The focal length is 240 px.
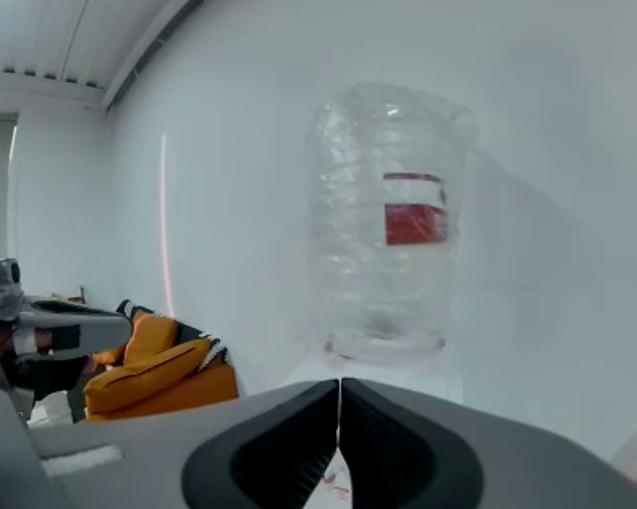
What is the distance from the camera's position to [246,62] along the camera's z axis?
0.890 m

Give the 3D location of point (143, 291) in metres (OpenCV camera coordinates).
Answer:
(-1.233, 0.251, 1.530)

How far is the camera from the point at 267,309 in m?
0.862

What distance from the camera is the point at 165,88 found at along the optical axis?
133.4 cm

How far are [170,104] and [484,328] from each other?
1878 mm

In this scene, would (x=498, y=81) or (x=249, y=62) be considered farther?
(x=249, y=62)

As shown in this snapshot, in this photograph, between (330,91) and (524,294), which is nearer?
(524,294)

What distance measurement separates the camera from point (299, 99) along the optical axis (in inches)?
29.27

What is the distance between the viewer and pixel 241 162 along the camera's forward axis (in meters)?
0.904

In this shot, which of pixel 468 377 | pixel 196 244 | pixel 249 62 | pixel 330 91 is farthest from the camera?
pixel 196 244

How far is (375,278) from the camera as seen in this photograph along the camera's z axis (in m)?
0.330

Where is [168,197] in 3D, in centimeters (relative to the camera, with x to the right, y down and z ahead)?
(-83.2, -31.5, 125.0)

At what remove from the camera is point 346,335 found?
37.3 cm

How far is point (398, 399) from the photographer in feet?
0.262

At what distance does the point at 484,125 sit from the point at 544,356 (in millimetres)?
558

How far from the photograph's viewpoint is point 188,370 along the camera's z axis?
34.61 inches

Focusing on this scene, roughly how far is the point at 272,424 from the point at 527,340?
620mm

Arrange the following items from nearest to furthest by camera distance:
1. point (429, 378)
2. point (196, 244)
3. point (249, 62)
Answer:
point (429, 378) → point (249, 62) → point (196, 244)

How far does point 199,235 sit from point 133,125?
58.69 inches

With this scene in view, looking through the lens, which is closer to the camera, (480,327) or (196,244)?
(480,327)

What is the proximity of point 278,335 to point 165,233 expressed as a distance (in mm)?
942

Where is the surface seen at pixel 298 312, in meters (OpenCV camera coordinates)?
(-0.067, 0.189, 0.783)

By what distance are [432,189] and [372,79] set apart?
19.21 inches
